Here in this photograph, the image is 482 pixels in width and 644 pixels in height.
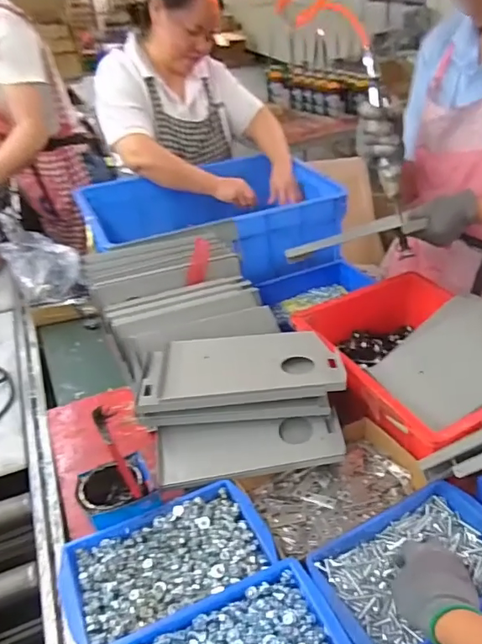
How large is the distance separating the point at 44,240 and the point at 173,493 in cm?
80.0

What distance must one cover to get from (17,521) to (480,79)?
1.12 metres

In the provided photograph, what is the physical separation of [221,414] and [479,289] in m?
0.60

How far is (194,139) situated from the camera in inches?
61.50

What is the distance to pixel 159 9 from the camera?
147.9 centimetres

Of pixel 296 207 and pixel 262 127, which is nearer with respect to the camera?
pixel 296 207

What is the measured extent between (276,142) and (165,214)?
1.202 ft

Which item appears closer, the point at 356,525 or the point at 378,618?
the point at 378,618

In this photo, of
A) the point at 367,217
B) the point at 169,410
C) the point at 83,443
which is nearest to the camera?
the point at 169,410

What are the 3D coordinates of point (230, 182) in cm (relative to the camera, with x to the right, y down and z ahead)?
(-1.5, -35.6, 149.3)

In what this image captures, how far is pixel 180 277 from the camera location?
1.06 meters

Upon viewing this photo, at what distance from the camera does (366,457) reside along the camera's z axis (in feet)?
2.51

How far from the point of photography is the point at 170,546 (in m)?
0.64

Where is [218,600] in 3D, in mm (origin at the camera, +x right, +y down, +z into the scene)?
(-29, 331, 545)

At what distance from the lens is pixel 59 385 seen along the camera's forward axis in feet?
3.65

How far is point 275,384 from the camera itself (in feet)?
2.54

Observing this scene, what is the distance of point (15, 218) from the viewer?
6.195 ft

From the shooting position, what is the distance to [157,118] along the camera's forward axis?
1.54m

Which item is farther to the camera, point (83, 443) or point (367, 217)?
point (367, 217)

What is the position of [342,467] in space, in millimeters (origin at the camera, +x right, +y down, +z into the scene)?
(162, 234, 754)

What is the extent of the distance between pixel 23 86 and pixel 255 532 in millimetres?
1461

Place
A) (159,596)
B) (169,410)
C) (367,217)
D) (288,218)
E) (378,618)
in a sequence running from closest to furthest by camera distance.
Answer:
1. (378,618)
2. (159,596)
3. (169,410)
4. (288,218)
5. (367,217)

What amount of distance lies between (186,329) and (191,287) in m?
0.12
